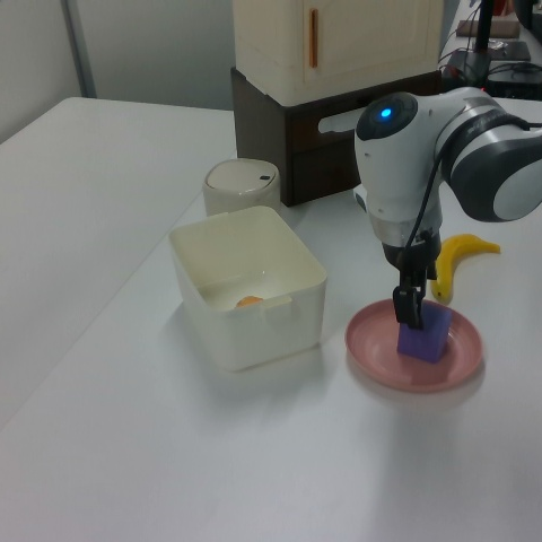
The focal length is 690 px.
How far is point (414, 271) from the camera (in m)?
0.895
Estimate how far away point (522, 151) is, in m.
0.696
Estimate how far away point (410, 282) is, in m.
0.907
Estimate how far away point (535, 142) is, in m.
0.700
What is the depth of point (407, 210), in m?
0.808
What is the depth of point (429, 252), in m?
0.875
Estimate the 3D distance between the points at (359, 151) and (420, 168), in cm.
7.0
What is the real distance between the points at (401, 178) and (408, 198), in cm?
3.4
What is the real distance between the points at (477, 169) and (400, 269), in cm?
22.0
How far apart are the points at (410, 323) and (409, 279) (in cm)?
6.1
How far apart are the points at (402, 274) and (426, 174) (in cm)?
17.1
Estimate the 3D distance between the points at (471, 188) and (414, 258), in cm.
17.4
